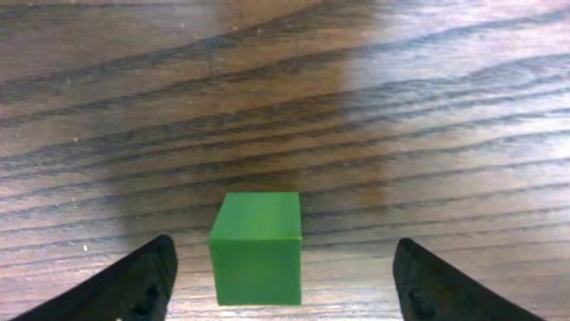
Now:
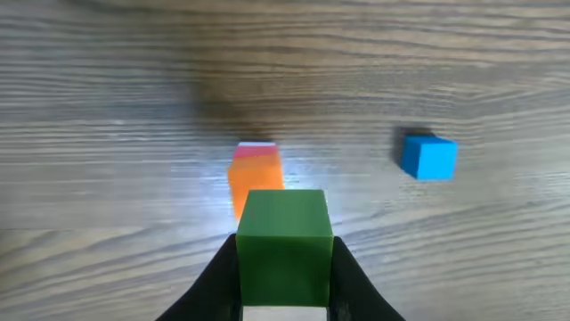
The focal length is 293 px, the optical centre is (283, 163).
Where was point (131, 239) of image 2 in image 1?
out of view
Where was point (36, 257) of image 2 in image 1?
out of view
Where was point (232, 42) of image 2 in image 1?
out of view
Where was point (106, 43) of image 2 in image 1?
out of view
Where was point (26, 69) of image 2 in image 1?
out of view
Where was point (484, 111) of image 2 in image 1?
out of view
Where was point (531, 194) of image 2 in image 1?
out of view
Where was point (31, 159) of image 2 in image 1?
out of view
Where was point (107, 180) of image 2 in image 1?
out of view
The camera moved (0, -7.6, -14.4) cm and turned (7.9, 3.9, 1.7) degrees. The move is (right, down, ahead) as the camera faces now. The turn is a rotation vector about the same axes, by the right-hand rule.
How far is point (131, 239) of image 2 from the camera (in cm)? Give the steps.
In image 1: out of view, so can't triangulate
Estimated depth: about 22.8 cm
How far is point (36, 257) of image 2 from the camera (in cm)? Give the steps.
In image 1: out of view, so can't triangulate
Estimated depth: about 22.7 cm
